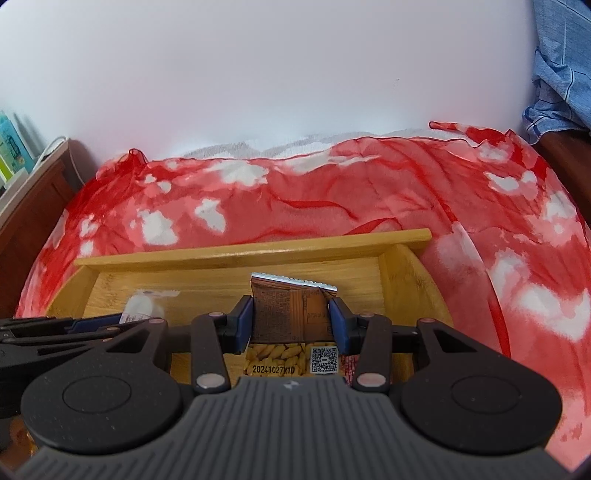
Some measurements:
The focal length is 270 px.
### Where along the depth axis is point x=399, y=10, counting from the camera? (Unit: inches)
roughly 10.6 inches

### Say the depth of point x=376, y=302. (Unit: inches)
roughly 7.2 inches

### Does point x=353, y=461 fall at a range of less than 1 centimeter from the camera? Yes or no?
no

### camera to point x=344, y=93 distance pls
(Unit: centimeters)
roughly 38.7 centimeters

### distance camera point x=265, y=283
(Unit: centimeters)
roughly 14.7 centimeters

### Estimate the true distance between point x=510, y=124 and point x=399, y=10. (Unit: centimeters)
roughly 28.3 centimeters

